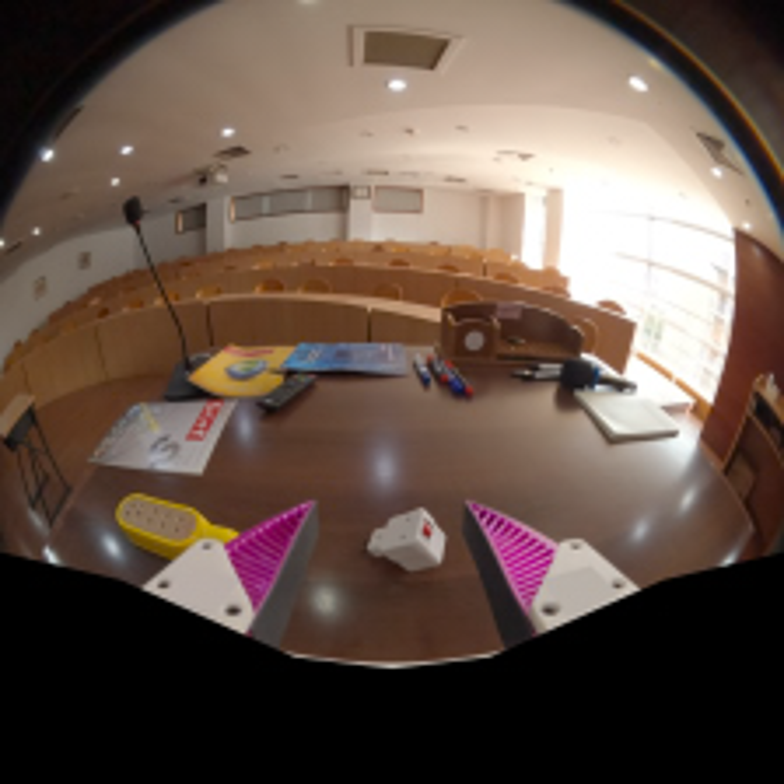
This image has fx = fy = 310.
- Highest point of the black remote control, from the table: 2.2cm
